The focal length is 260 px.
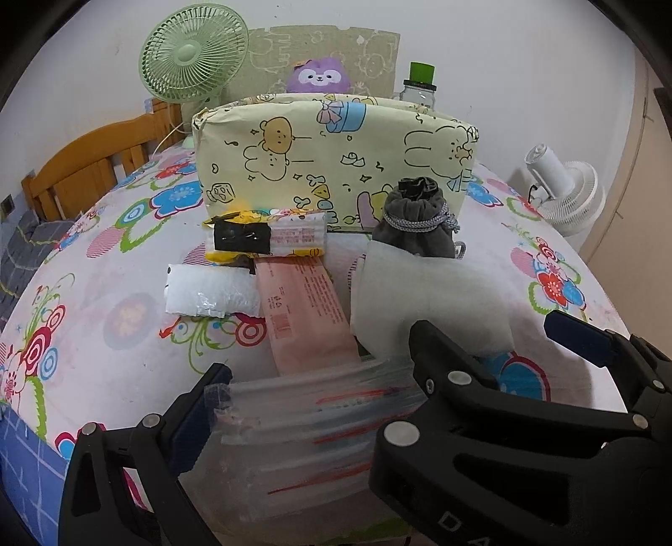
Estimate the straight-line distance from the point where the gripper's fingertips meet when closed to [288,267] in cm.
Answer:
5.9

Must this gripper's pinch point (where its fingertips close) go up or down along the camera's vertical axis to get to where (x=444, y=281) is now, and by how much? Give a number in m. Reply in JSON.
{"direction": "up", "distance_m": 0.041}

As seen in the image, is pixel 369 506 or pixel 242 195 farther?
pixel 242 195

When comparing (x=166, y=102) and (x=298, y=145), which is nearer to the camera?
(x=298, y=145)

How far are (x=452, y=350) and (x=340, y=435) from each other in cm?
5.7

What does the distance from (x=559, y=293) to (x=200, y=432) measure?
268mm

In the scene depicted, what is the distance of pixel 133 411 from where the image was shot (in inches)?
3.56

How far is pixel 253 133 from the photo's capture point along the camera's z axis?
129 mm

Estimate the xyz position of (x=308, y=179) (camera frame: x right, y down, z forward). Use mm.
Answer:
(-20, -74, 157)

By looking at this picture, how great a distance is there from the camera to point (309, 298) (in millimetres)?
131

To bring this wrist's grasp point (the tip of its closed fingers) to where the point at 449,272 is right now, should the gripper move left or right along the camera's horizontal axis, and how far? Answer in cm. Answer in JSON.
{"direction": "right", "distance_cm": 6.2}

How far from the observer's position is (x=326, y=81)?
1.325 feet

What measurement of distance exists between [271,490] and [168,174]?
420mm

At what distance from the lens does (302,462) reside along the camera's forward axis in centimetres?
8.8

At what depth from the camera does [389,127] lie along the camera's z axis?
0.13 meters

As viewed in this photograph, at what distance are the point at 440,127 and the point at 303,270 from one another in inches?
4.95

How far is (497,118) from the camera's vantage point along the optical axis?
517mm

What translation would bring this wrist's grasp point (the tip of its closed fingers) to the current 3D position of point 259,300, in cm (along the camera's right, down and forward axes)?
(-4.3, -3.1, 0.6)

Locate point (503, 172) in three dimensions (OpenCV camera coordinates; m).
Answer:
(0.535, -0.392, 0.644)

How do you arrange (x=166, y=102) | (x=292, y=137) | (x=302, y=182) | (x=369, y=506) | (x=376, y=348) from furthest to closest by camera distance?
(x=166, y=102)
(x=302, y=182)
(x=292, y=137)
(x=376, y=348)
(x=369, y=506)

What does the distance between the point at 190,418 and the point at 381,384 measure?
77mm

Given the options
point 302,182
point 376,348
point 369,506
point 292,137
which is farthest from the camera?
point 302,182

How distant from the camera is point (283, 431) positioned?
0.09 m

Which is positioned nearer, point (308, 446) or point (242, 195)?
point (308, 446)

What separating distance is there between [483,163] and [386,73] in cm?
39.7

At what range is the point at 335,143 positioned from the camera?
13.9 centimetres

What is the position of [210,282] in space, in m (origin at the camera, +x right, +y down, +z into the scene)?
(-0.072, -0.006, 0.132)
